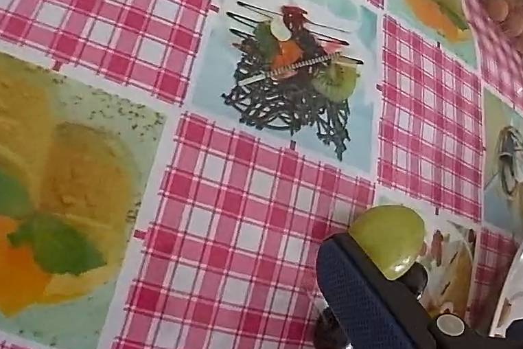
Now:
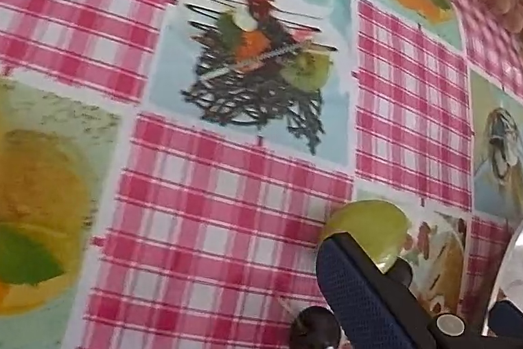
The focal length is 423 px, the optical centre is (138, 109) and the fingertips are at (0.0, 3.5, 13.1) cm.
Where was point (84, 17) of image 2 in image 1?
[131, 18]
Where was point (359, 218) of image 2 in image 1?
[380, 223]
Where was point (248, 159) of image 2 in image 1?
[281, 162]
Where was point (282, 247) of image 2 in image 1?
[309, 247]
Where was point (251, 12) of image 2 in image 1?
[286, 22]
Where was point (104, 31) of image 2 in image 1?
[150, 33]
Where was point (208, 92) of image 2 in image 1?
[246, 97]
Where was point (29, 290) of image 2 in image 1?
[71, 280]
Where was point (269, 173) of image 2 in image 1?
[300, 176]
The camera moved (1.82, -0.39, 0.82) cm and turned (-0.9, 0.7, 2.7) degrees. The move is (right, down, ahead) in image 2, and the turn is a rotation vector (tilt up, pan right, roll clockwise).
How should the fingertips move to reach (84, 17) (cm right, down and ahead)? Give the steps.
Match in image 1: (131, 18)
Lens distortion: small
With the camera's turn undone = (131, 18) rotated by (0.9, -0.7, -2.7) degrees = (121, 12)
Shift in x = 121 − 84 = 37 px
Pixels from centre = 121 − 138 = -17 px
Depth = (focal length × move right − pixels from centre × move ahead) ÷ shift = (423 × 1.82 − (-17) × 0.82) ÷ 37 = (769.86 − (-13.94)) ÷ 37 = 783.8 ÷ 37 = 21.2 cm
Right of the camera = (x − centre x) × depth ÷ focal length = (84 − 138) × 21.2 ÷ 423 = -2.7 cm
Down from the camera = (y − centre y) × depth ÷ focal length = (17 − 109) × 21.2 ÷ 423 = -4.6 cm
Offset = (right, down, depth) − fingertips = (-2.7, -4.6, 21.2) − (0.0, 3.5, 13.1) = (-2.7, -8.1, 8.1) cm
Would closing now pinch that exact spot? no
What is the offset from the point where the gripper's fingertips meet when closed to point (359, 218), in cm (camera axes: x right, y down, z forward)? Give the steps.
Match in image 1: (380, 223)
Lens distortion: too large to triangulate
Depth ≈ 17.0 cm
Right of the camera ≈ 10.1 cm
Down from the camera ≈ 5.0 cm
Offset = (right, down, depth) − fingertips = (10.1, 5.0, 17.0) − (0.0, 3.5, 13.1) = (10.1, 1.5, 3.9) cm
Would closing now pinch that exact spot? no
